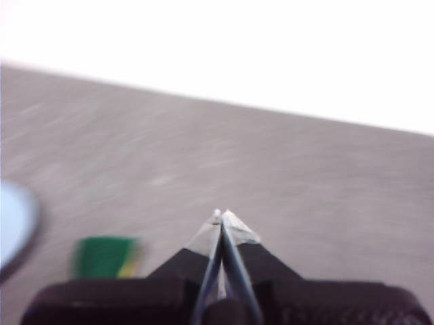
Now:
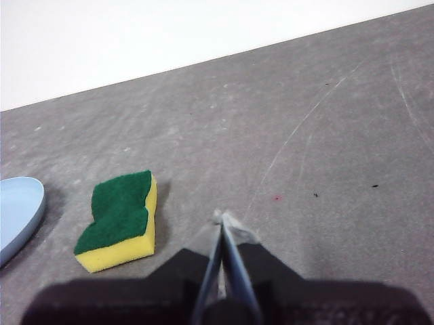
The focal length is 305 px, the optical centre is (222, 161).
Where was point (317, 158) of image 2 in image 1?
hidden
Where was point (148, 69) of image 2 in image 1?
[155, 85]
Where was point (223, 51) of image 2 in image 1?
[230, 98]
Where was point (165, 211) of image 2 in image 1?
hidden
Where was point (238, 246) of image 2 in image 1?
on the gripper
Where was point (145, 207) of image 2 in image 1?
hidden
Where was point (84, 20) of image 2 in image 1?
[111, 19]
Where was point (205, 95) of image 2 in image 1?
[204, 147]
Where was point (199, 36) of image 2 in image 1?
[214, 78]
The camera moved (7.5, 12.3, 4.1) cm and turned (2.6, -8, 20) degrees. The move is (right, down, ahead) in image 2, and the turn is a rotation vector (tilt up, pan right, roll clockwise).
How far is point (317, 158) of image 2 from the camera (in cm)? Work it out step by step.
Match in image 1: hidden, so can't triangulate
Estimated depth ≈ 33.6 cm
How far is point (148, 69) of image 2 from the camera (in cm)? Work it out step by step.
Match in image 1: (155, 85)
Lens distortion: small
With the camera's turn undone = (155, 85) rotated by (-2.6, 8, -20) degrees = (179, 120)
Parallax in y = 120 − 69 = 51 px
Pixels from centre = 120 − 161 = -41 px
Depth = (focal length × move down − pixels from centre × move ahead) ÷ parallax = (305 × 12.3 − (-41) × 4.1) ÷ 51 = (3751.5 − (-168.1)) ÷ 51 = 3919.6 ÷ 51 = 76.9 cm
